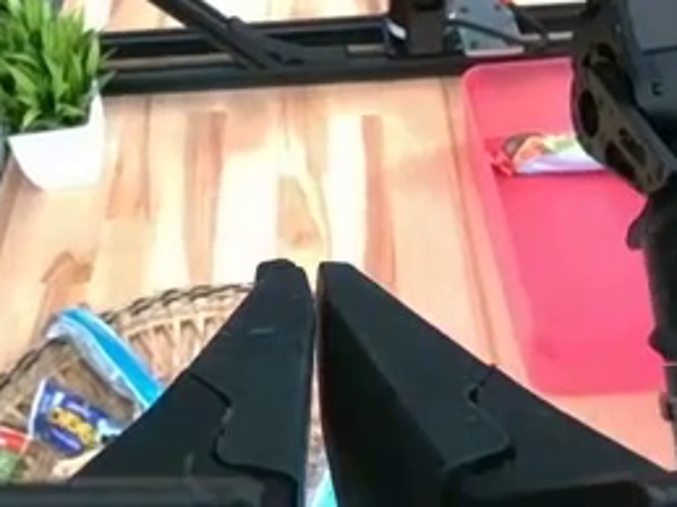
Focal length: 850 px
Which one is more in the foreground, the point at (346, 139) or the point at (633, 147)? point at (633, 147)
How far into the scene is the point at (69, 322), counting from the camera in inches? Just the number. 21.7
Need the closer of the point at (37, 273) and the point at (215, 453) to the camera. point at (215, 453)
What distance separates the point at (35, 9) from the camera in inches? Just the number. 22.6
